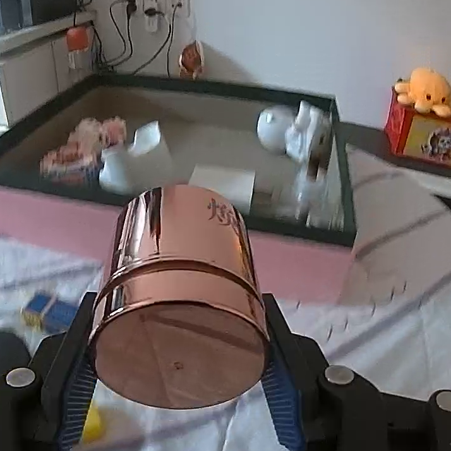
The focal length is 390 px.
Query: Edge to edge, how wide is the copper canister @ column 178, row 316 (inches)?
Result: About 1.6 inches.
